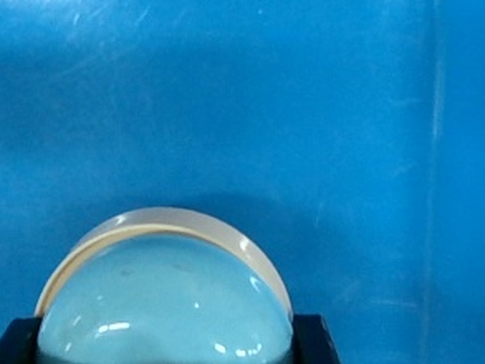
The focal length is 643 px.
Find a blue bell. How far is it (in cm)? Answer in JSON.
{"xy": [166, 359], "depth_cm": 13.0}
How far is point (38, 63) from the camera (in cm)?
18.2
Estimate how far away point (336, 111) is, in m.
0.17
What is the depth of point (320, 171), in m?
0.17
